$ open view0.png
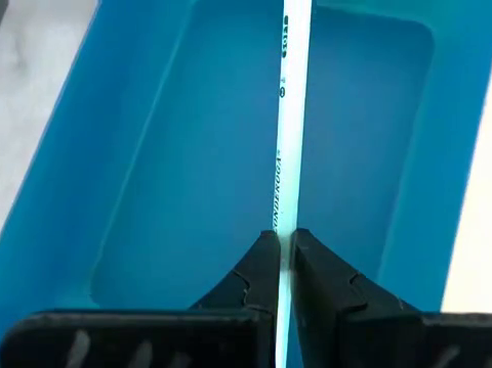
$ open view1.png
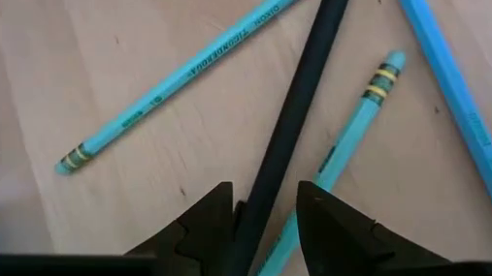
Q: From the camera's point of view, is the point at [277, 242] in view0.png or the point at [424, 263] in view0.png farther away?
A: point at [424, 263] in view0.png
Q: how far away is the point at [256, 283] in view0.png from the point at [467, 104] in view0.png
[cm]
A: 13.2
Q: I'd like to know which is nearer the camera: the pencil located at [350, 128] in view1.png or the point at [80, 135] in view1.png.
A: pencil located at [350, 128] in view1.png
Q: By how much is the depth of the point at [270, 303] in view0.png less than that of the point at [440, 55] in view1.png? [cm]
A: 5.2
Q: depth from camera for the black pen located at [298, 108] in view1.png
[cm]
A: 12.1
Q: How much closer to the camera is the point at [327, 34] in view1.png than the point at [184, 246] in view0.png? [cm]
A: 7.9
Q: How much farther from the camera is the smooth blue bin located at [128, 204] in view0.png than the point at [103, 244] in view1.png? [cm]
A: 6.9
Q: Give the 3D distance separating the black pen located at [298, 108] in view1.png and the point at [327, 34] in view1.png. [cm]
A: 3.1
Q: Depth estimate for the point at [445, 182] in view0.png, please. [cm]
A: 14.2
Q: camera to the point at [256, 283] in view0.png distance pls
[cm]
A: 6.7
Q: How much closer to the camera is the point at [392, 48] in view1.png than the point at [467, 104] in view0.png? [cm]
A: 2.1
